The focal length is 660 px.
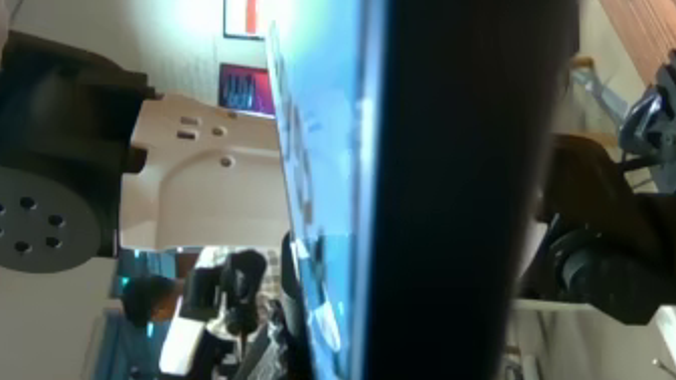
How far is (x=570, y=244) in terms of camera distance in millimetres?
320

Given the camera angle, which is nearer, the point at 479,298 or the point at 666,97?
the point at 479,298

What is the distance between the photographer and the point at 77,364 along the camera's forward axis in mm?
4322

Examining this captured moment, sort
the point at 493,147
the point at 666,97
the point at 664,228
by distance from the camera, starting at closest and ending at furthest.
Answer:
the point at 493,147, the point at 664,228, the point at 666,97

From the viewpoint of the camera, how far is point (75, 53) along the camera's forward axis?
1.027 ft

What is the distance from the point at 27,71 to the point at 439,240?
0.978 ft

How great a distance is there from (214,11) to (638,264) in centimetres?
380.9

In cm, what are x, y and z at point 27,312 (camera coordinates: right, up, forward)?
(-198.7, -77.6, 426.7)

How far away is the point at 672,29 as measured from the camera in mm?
475

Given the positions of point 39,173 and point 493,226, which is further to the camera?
point 39,173

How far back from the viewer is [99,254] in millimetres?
288

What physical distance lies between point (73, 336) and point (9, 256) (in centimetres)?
448.1

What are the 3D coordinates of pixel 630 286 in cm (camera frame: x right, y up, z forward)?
(14.7, -4.8, 33.3)

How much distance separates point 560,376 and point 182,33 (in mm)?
2819

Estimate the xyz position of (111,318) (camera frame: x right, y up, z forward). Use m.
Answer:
(-1.536, -0.863, 4.545)

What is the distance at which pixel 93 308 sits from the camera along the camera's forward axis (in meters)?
4.50

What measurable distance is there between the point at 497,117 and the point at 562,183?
0.992ft

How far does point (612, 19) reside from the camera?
1.834 ft

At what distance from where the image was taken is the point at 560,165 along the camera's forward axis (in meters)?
0.33

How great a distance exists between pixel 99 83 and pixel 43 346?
175.17 inches

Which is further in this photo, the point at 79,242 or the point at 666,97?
the point at 666,97

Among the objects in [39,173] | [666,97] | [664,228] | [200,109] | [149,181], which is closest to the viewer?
[39,173]

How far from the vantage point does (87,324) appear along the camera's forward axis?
4.45m
